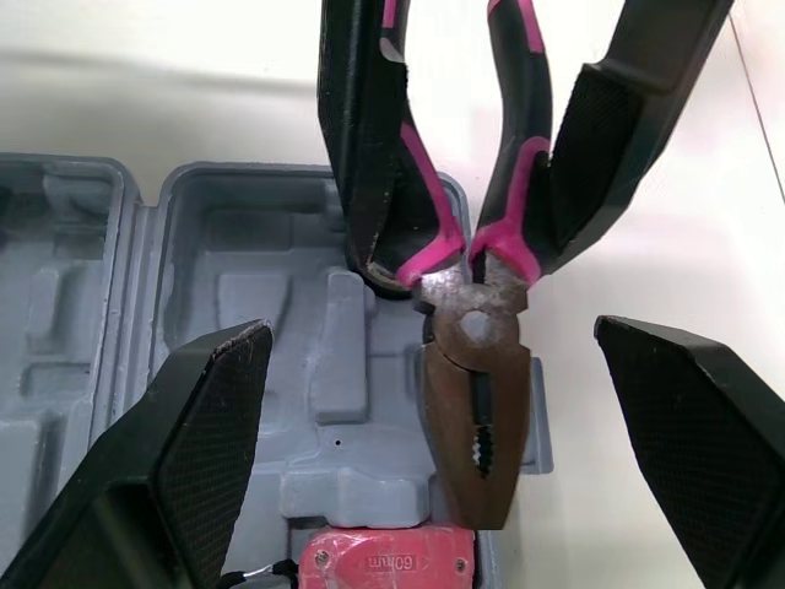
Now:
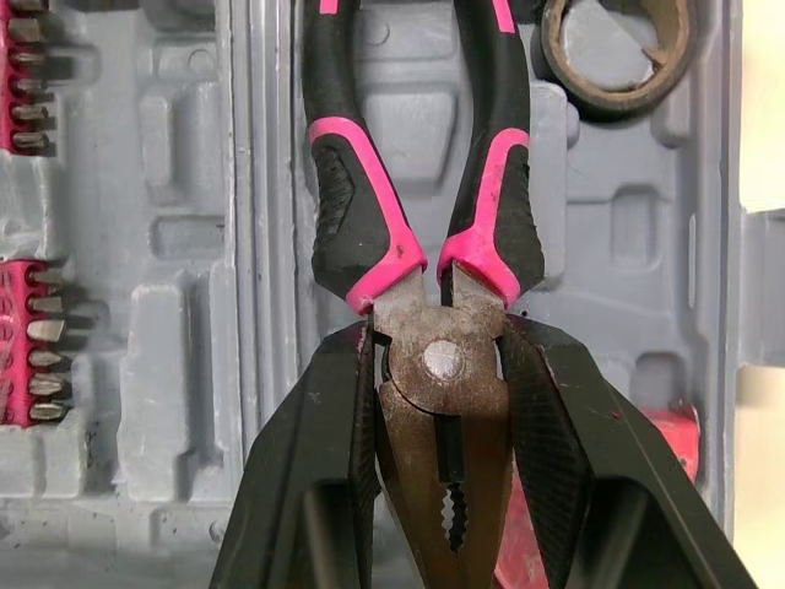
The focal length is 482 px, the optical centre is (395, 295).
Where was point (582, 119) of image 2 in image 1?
[378, 297]
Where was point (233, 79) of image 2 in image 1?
[115, 261]
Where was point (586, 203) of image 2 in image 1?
[384, 355]
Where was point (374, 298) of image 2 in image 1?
moved
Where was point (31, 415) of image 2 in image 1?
out of view
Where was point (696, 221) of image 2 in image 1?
hidden
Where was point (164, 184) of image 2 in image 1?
[43, 337]
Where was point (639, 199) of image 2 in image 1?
hidden
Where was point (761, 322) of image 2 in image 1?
hidden
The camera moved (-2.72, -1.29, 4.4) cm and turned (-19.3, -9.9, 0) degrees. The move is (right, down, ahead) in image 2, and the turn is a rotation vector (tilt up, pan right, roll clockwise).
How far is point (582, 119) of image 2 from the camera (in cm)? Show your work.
Match in image 1: (378, 297)
Lens distortion: small
Without the rotation = (378, 297) rotated by (19.3, 9.9, 0) degrees = (464, 127)
Parallax in x = 464 - 582 = -118 px
Pixels from centre = 464 - 395 = 69 px
Depth = (focal length * move right - pixels from centre * move ahead) / parallax = (482 * (-2.72) - 69 * 4.4) / (-118) = (-1311.04 - 303.6) / (-118) = -1614.64 / (-118) = 13.7 cm
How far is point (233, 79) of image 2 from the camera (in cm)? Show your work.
Match in image 1: (115, 261)
Lens distortion: small
Without the rotation = (115, 261) rotated by (19.3, 9.9, 0) degrees = (200, 97)
Parallax in x = 200 - 233 = -33 px
Pixels from centre = 200 - 395 = -195 px
Depth = (focal length * move right - pixels from centre * move ahead) / parallax = (482 * (-2.72) - (-195) * 4.4) / (-33) = (-1311.04 - (-858)) / (-33) = -453.04 / (-33) = 13.7 cm
